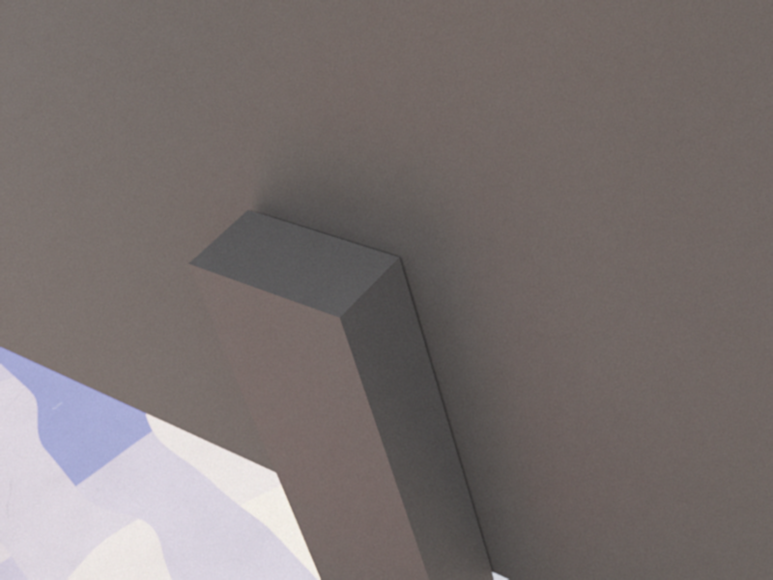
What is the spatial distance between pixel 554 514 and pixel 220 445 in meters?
0.16

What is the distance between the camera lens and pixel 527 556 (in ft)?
1.44

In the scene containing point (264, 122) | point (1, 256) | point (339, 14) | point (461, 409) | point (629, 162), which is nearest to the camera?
point (629, 162)

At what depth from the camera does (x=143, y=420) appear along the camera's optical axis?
2.561 ft

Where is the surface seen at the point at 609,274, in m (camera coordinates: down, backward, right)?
(-0.004, -0.328, 0.050)

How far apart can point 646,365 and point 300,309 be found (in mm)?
90

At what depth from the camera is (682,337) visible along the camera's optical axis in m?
0.33

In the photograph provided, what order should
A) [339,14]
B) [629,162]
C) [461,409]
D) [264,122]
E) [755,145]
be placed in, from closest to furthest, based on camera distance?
[755,145] → [629,162] → [339,14] → [264,122] → [461,409]

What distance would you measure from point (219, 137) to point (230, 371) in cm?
11.4

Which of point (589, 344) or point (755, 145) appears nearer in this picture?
point (755, 145)

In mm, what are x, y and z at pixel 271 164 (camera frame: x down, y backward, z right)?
(-33, -387, -31)

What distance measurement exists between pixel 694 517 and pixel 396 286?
0.10 m

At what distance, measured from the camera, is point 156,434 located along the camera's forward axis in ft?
2.52

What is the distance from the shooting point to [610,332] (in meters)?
0.34

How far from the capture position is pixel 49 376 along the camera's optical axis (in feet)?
2.72

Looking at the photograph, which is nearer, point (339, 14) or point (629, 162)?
point (629, 162)

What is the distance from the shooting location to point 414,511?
411mm

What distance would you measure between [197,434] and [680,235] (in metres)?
0.28

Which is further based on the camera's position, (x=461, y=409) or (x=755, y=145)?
(x=461, y=409)

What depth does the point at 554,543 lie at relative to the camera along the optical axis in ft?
1.39

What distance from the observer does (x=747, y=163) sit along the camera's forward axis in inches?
11.03

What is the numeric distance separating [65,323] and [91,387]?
0.04 meters

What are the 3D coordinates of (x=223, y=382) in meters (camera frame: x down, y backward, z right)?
(0.031, -0.493, -0.056)
